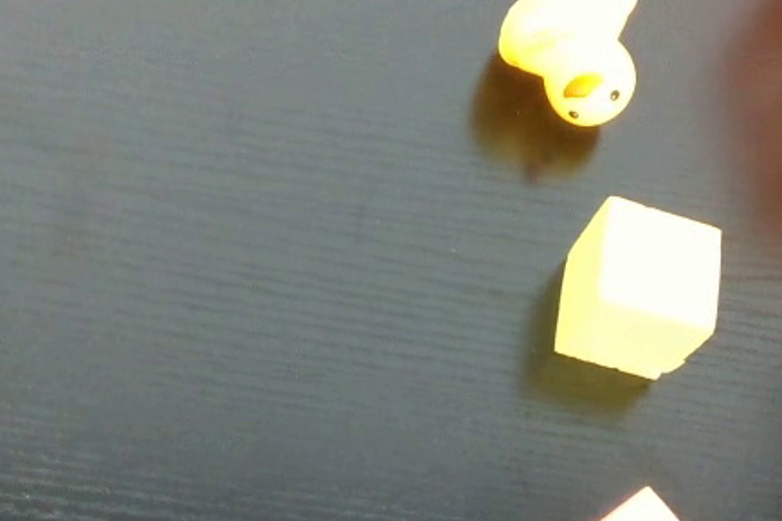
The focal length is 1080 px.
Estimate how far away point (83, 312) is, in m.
0.31
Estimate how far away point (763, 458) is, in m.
0.34
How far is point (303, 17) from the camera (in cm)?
38.1
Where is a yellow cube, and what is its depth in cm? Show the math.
Location: (642, 271)
Endpoints: (619, 368), (664, 213)
Apparent size = sqrt((664 - 619)^2 + (368 - 213)^2) = 161 px
Physical size: about 5.0 cm
Depth = focal length * physical size / apparent size = 1080 * 5.0 / 161 = 33.5 cm
